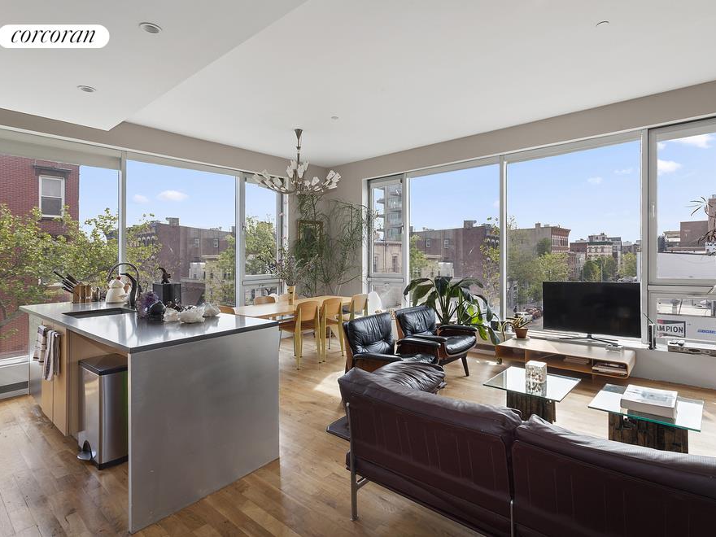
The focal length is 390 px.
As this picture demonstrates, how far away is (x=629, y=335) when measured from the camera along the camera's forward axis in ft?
13.7

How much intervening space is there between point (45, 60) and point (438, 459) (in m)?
3.43

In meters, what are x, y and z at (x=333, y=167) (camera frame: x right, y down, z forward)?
(-0.45, -1.87, 7.29)

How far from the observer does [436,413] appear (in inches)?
60.9

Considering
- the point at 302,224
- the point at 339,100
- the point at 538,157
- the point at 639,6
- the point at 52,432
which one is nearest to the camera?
the point at 639,6

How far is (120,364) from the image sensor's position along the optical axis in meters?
2.70

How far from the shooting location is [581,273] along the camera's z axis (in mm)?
4695

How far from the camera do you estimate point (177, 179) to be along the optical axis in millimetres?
5574

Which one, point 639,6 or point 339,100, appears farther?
point 339,100

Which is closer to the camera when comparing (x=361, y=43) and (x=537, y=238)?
(x=361, y=43)

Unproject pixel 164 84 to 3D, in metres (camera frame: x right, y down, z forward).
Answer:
(-1.48, -1.41, 3.09)

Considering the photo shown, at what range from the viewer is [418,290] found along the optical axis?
5.28 meters

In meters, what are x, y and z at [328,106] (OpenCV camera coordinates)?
(-0.32, -1.80, 4.39)

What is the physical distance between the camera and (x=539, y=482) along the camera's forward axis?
1.33 meters

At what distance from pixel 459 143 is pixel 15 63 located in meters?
4.70

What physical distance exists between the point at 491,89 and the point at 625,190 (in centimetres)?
204

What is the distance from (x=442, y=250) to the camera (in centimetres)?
602

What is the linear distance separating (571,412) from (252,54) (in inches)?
161

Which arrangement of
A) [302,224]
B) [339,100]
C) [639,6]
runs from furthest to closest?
[302,224] > [339,100] > [639,6]

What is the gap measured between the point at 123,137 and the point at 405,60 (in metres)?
3.56

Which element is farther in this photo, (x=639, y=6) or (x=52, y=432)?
(x=52, y=432)

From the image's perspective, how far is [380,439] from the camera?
1827 millimetres

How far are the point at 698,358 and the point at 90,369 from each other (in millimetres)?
5364
